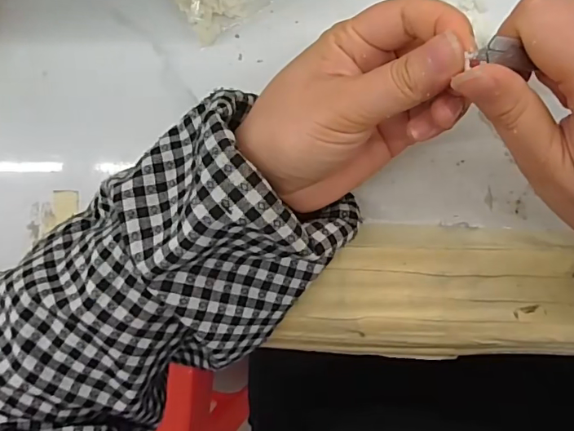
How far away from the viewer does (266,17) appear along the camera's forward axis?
10.72 inches

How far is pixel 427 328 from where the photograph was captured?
26.8 cm

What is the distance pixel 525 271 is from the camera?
0.846 ft

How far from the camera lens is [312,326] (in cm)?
28.3

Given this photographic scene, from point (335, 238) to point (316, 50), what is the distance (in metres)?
0.086

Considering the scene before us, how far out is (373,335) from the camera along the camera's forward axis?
27.5cm

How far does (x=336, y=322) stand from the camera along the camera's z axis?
27.8 cm

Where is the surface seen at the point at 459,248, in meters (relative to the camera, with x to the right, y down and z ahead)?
(0.098, 0.018, 0.262)

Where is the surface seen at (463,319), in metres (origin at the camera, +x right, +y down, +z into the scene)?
(0.099, 0.056, 0.264)

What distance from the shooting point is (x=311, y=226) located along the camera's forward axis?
0.219m

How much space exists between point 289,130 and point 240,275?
85 millimetres

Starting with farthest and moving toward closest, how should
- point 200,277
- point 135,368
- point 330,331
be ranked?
point 330,331, point 135,368, point 200,277

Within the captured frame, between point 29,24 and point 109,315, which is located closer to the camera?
point 109,315

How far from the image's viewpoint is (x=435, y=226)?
0.267 metres

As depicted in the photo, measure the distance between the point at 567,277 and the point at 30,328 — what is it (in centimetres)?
27.7

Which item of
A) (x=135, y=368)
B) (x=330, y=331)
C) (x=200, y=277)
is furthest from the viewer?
(x=330, y=331)

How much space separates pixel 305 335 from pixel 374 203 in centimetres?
8.6

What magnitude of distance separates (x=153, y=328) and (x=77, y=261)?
5.1 centimetres

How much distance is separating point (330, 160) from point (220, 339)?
108 millimetres

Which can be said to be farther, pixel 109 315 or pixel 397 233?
pixel 397 233

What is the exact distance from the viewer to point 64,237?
275 millimetres

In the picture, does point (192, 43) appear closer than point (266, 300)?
No

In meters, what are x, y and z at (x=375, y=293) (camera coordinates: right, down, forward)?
(0.051, 0.042, 0.269)
